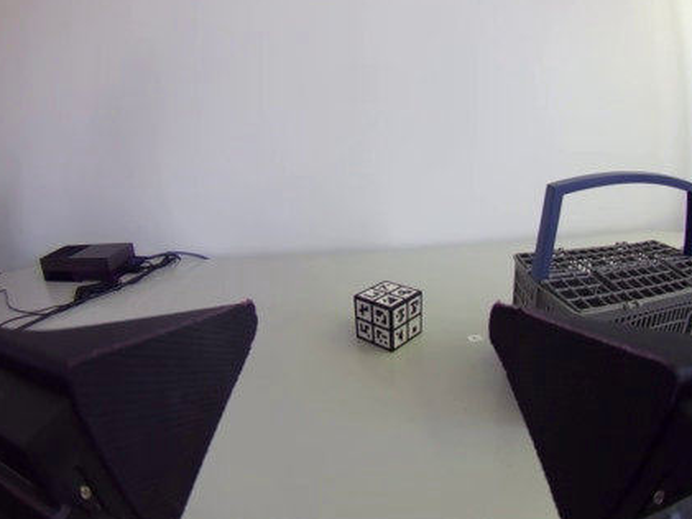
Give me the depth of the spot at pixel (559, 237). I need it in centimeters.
79 centimeters
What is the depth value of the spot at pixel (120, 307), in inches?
23 inches
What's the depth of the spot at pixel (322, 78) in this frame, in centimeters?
70 centimeters
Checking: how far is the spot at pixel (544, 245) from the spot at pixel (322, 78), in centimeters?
59 centimeters
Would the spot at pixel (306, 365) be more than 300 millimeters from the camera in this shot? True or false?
true
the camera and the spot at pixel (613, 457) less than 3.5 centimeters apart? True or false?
false
